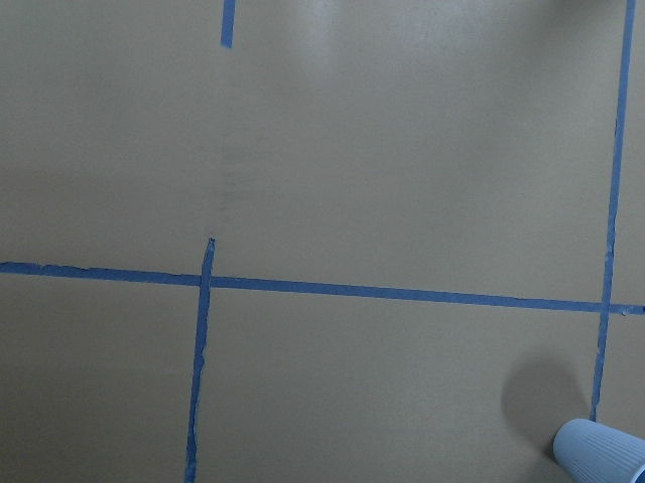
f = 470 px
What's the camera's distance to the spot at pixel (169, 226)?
The spot at pixel (169, 226) sits about 16.1 in away.
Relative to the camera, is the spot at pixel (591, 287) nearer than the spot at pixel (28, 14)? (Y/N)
N
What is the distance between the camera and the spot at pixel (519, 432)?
About 18.5 in from the camera.
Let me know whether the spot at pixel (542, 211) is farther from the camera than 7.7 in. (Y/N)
Y
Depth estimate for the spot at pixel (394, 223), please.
That's 17.4 in.
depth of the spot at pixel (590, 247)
Maybe 18.8 in.
